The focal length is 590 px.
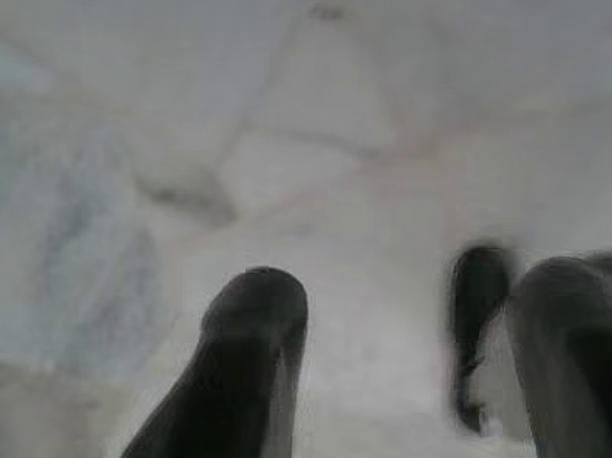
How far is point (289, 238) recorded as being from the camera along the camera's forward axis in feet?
2.008

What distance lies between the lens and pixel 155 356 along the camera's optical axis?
654mm

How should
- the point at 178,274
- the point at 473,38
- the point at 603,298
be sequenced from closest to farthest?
the point at 603,298, the point at 473,38, the point at 178,274

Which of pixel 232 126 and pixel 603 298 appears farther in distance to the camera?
pixel 232 126

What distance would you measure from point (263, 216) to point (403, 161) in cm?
15.4

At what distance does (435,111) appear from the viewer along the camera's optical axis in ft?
1.878

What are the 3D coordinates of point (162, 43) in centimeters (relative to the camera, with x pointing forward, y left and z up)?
(61.9, 14.1, 18.5)

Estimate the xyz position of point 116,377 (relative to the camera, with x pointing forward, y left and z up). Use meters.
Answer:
(0.665, 0.209, -0.166)

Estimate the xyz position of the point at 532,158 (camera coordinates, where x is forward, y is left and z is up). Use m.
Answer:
(0.559, -0.221, 0.069)

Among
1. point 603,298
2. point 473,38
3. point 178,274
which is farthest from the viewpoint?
point 178,274

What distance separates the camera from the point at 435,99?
0.572 metres

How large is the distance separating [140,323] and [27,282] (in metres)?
0.137

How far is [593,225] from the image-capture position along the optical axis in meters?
0.553

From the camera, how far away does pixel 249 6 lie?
23.56 inches

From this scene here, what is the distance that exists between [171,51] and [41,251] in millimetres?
259

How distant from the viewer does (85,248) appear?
658 mm

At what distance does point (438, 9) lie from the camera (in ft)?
1.849

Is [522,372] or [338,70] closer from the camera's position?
[522,372]

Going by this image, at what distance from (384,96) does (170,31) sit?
225mm

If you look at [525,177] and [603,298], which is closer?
[603,298]

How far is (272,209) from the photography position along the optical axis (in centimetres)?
61.3

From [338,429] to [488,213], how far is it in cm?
27.8

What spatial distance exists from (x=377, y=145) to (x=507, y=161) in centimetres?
12.8
